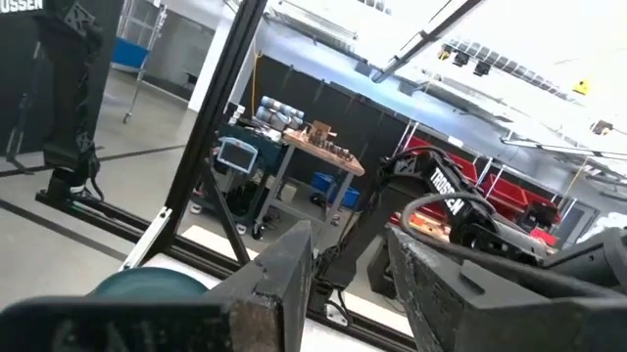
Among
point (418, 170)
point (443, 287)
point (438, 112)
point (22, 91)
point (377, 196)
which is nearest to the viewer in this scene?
point (443, 287)

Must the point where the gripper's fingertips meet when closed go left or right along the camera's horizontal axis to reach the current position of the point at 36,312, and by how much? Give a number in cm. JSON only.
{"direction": "left", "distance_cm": 4.2}

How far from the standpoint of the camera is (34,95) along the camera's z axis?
7.533 ft

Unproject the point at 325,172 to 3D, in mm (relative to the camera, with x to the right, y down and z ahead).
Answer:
(136, -62, 3803)

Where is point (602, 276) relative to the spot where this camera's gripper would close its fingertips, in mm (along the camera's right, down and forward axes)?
(191, 50, 111)

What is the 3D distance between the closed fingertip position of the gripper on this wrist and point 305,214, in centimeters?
273.4

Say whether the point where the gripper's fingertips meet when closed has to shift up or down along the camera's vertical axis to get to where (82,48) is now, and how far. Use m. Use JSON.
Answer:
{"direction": "up", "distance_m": 0.247}

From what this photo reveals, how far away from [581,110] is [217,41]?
5251mm

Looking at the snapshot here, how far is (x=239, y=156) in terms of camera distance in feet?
8.48

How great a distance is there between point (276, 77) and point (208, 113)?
13.479 feet

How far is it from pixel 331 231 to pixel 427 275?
12.240 ft

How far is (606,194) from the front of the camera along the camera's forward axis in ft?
14.96

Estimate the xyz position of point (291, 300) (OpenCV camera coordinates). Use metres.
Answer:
(-0.005, 0.027, 0.068)

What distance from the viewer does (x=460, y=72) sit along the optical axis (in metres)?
4.28

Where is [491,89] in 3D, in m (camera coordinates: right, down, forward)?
(2.401, -1.201, 4.277)

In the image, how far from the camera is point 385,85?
488.3cm

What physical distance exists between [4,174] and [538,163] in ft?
20.19

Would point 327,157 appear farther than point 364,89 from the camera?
No

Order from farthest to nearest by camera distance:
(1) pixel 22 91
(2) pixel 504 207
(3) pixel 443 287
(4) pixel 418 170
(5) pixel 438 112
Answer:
(5) pixel 438 112 → (2) pixel 504 207 → (1) pixel 22 91 → (4) pixel 418 170 → (3) pixel 443 287

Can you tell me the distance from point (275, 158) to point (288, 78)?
2215mm

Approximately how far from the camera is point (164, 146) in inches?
157.31

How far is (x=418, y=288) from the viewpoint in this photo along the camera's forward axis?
0.261 ft

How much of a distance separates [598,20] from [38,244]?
4.26 m

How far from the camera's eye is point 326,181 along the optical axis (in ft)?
12.21

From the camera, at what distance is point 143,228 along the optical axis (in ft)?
2.33

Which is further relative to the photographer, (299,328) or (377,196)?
(377,196)

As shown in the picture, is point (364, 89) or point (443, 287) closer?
point (443, 287)
